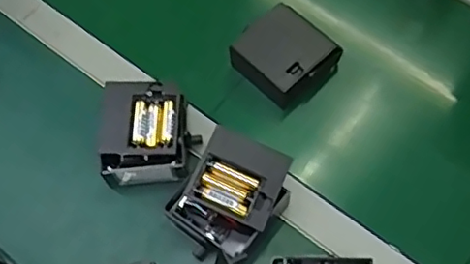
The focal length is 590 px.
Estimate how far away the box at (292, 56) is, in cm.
65.0
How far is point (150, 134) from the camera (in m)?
0.58
